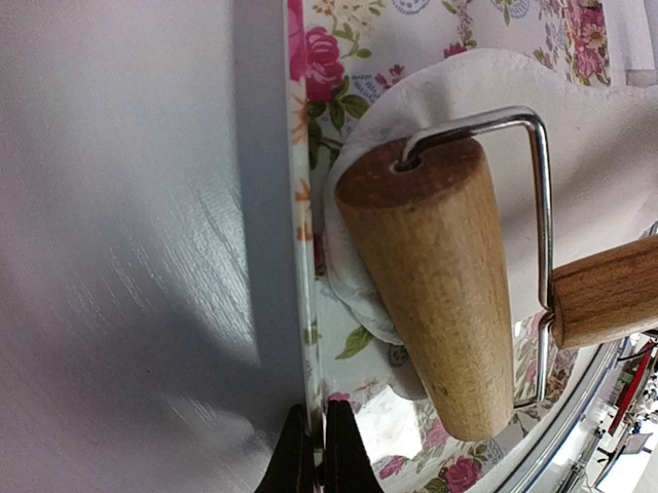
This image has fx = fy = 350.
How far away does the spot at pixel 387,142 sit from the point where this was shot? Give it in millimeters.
85mm

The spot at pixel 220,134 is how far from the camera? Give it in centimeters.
7.0cm

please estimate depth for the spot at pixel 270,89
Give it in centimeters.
7.3cm

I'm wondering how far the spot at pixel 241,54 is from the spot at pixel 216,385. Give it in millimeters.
79mm

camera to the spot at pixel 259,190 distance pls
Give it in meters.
0.077m

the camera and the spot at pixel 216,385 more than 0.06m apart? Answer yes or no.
yes

